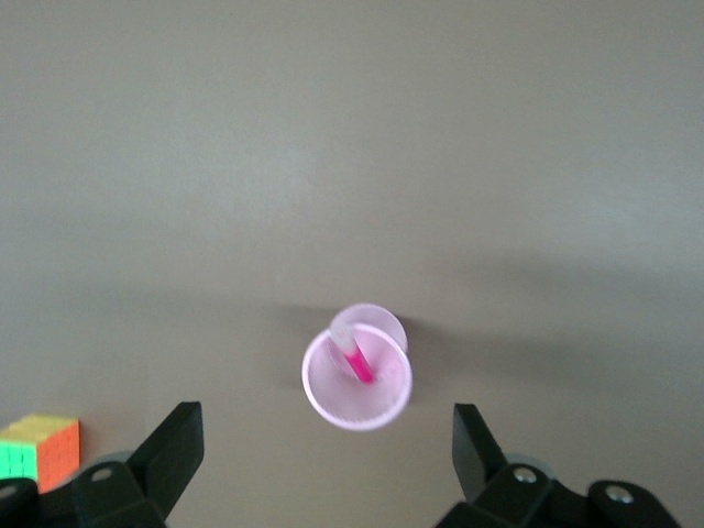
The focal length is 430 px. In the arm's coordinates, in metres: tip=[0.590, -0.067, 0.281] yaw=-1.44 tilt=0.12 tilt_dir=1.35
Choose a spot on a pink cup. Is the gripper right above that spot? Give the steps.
Pink cup: at (336, 405)
Where the gripper would land: (374, 321)
Error right in the image ≈ -0.033 m
Error up in the image ≈ -0.069 m
Image right, in the arm's axes = (cos(yaw), sin(yaw)) = (cos(-1.44), sin(-1.44)) = (0.130, -0.991)
Image up, in the arm's axes = (-sin(yaw), cos(yaw)) = (0.991, 0.130)
Move = error right × image right + error up × image up = -0.033 × (0.130, -0.991) + (-0.069) × (0.991, 0.130) = (-0.073, 0.024) m
Goal = tip + move = (0.590, -0.067) + (-0.073, 0.024) = (0.517, -0.043) m
Length of the move = √((-0.073)² + 0.024²) = 0.077 m
Lined up (within 0.02 m)? 0.077 ≥ 0.02, so no
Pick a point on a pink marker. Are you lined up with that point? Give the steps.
Pink marker: at (359, 362)
Where the gripper would land: (374, 321)
Error right in the image ≈ -0.013 m
Error up in the image ≈ -0.034 m
Image right, in the arm's axes = (cos(yaw), sin(yaw)) = (cos(-1.44), sin(-1.44)) = (0.130, -0.991)
Image up, in the arm's axes = (-sin(yaw), cos(yaw)) = (0.991, 0.130)
Move = error right × image right + error up × image up = -0.013 × (0.130, -0.991) + (-0.034) × (0.991, 0.130) = (-0.035, 0.008) m
Goal = tip + move = (0.590, -0.067) + (-0.035, 0.008) = (0.555, -0.059) m
Length of the move = √((-0.035)² + 0.008²) = 0.036 m
Lined up (within 0.02 m)? 0.036 ≥ 0.02, so no
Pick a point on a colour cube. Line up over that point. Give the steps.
Colour cube: at (42, 449)
Where the gripper would land: (374, 321)
Error right in the image ≈ -0.357 m
Error up in the image ≈ -0.135 m
Image right, in the arm's axes = (cos(yaw), sin(yaw)) = (cos(-1.44), sin(-1.44)) = (0.130, -0.991)
Image up, in the arm's axes = (-sin(yaw), cos(yaw)) = (0.991, 0.130)
Move = error right × image right + error up × image up = -0.357 × (0.130, -0.991) + (-0.135) × (0.991, 0.130) = (-0.180, 0.336) m
Goal = tip + move = (0.590, -0.067) + (-0.180, 0.336) = (0.410, 0.269) m
Length of the move = √((-0.180)² + 0.336²) = 0.381 m
Lined up before moving (within 0.02 m)? 0.381 ≥ 0.02, so no
